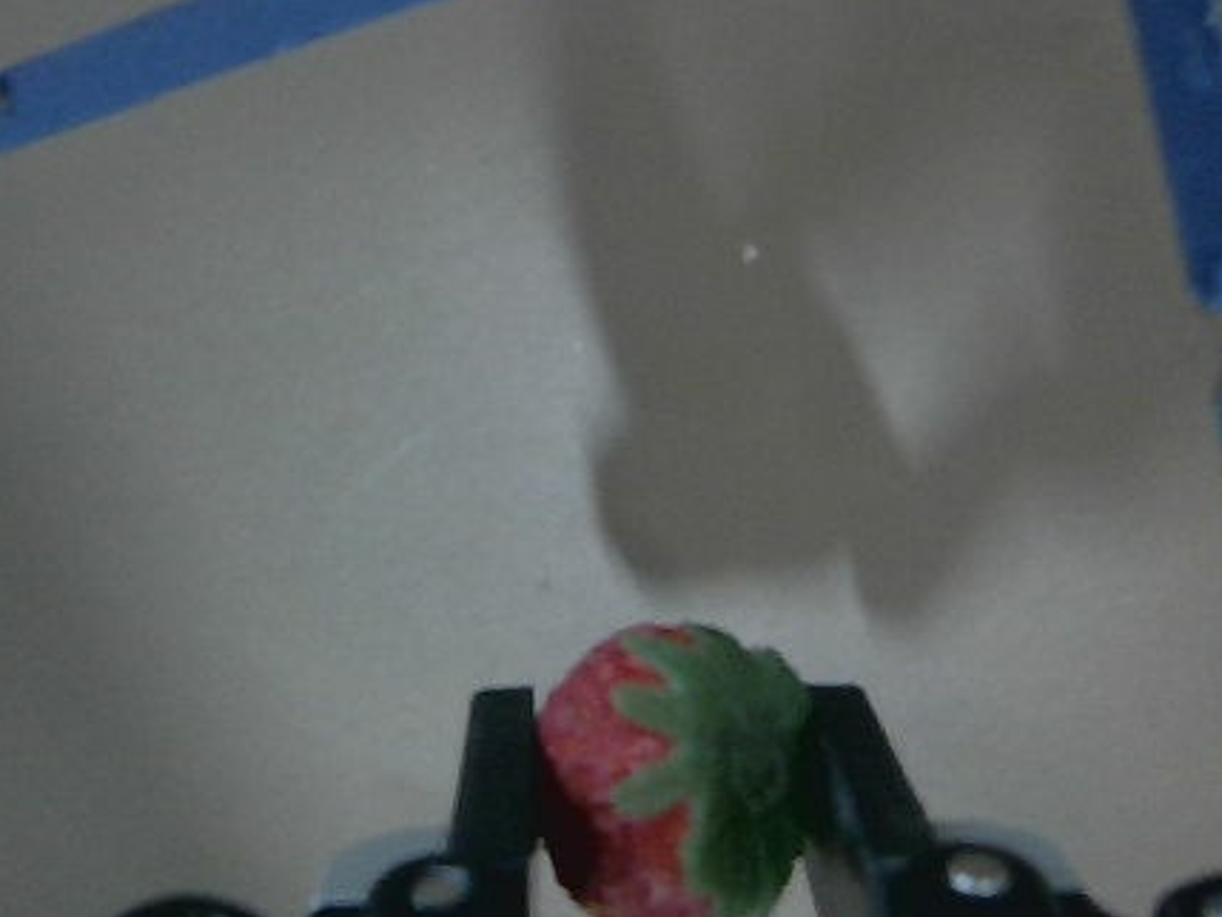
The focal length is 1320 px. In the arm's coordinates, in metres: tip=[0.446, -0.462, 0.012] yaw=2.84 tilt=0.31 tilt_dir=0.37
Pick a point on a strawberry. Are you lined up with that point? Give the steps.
Strawberry: at (673, 724)
Going straight down, the gripper lands at: (668, 770)
Offset right in the image ≈ 0.004 m
Offset up in the image ≈ 0.021 m
Image right, in the arm's axes = (cos(yaw), sin(yaw)) = (cos(2.84), sin(2.84)) = (-0.955, 0.297)
Image up, in the arm's axes = (-sin(yaw), cos(yaw)) = (-0.297, -0.955)
Move = offset right · image right + offset up · image up = 0.004 · (-0.955, 0.297) + 0.021 · (-0.297, -0.955) = (-0.010, -0.019) m
New position = tip + move = (0.446, -0.462) + (-0.010, -0.019) = (0.436, -0.481) m
Distance to move = √((-0.010)² + (-0.019)²) = 0.021 m
Lined up (within 0.02 m)? 0.021 ≥ 0.02, so no
